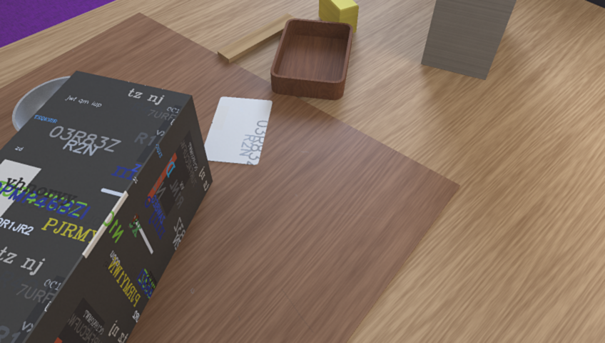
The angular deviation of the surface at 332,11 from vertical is 0 deg.
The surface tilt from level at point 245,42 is 0 deg.
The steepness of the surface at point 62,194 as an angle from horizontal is 0 deg.
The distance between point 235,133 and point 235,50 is 124 mm.
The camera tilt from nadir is 39 deg.
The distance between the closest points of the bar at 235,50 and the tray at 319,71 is 11 mm.
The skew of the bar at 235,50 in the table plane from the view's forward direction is 45 deg.
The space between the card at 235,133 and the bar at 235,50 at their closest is 56 mm.
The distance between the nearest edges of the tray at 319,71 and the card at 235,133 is 13 mm.
